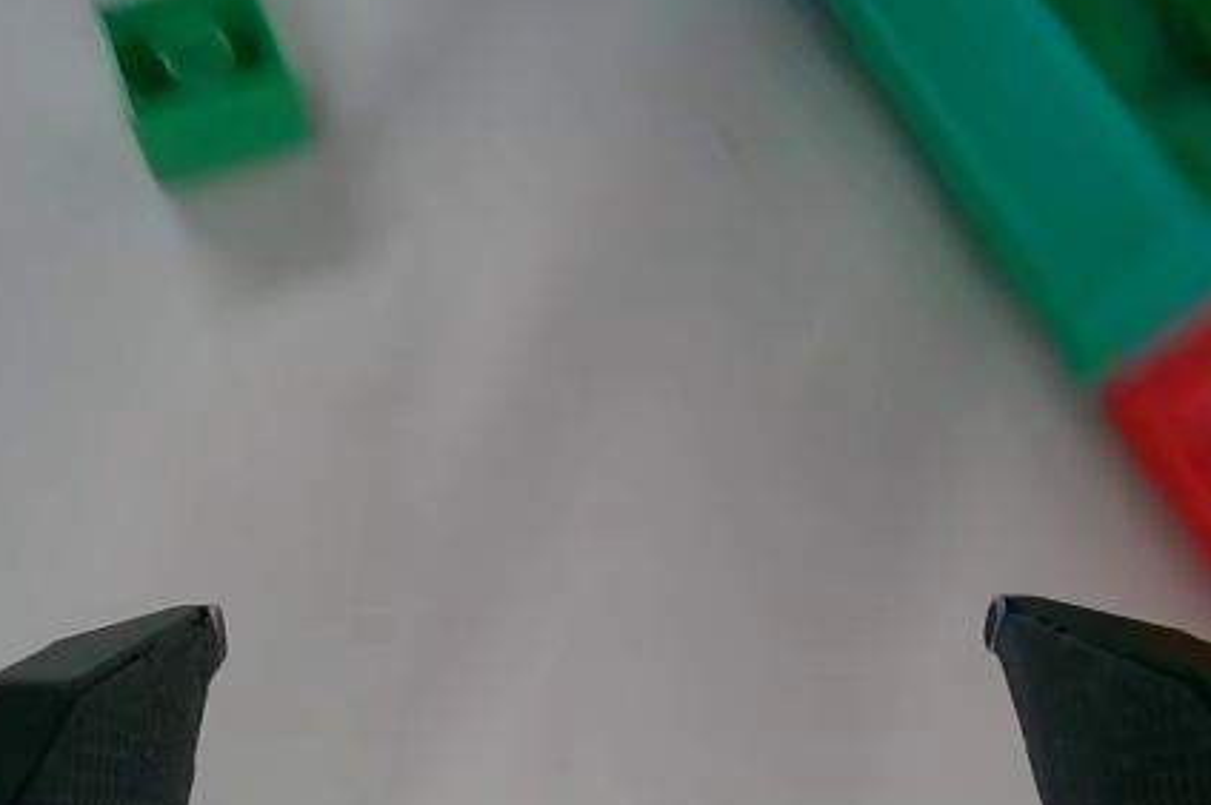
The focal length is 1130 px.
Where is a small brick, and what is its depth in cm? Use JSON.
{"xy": [201, 81], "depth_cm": 22.6}
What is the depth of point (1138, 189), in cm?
18.6
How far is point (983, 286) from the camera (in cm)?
23.2
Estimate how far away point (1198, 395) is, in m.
0.180
